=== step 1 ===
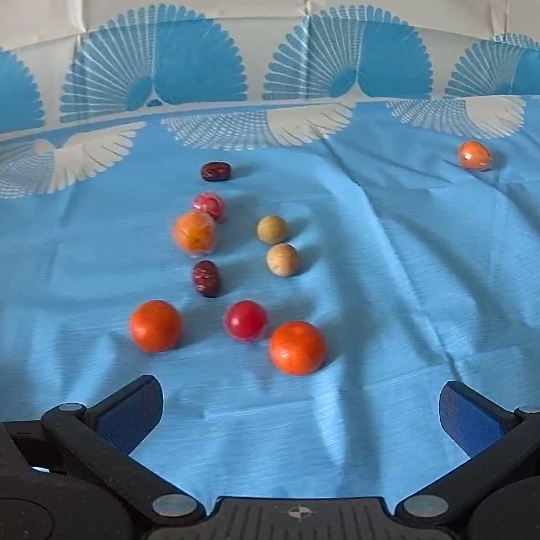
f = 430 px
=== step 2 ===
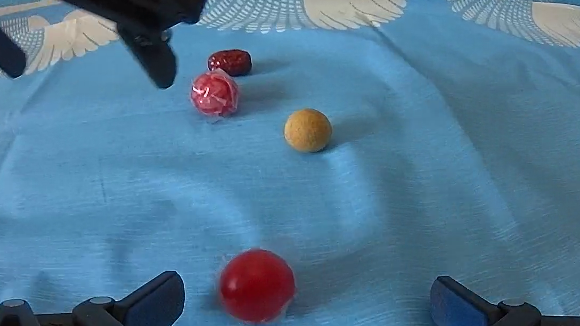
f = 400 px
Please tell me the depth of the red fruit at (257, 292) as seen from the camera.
0.136 m
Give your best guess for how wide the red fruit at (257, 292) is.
0.028 m
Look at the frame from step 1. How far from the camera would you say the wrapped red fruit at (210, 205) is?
0.383 m
